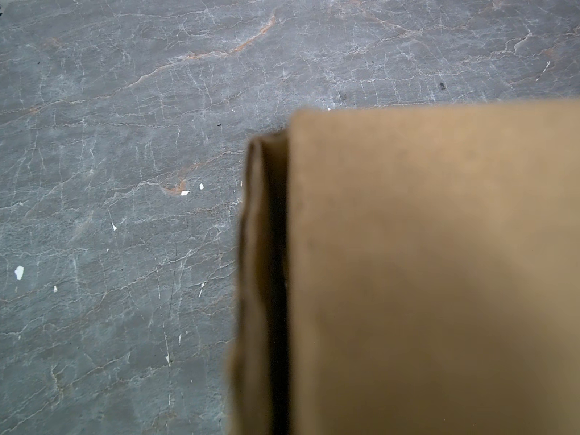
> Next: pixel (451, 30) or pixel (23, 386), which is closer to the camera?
Between pixel (451, 30) and pixel (23, 386), the one more in the foreground is pixel (23, 386).
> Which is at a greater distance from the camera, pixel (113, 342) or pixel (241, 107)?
Ranking pixel (113, 342) and pixel (241, 107) by depth, the farther comes out as pixel (241, 107).
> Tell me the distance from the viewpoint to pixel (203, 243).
From where the picture was taken, pixel (203, 243) is about 18.7 cm away.
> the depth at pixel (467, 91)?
The range from the camera to pixel (467, 91) is 22.8 cm.
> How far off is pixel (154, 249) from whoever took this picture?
Relative to the camera, pixel (154, 249) sits at a depth of 18.7 cm.
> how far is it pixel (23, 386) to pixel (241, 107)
The estimated distance from pixel (241, 107) to pixel (23, 386) is 24.5 cm.
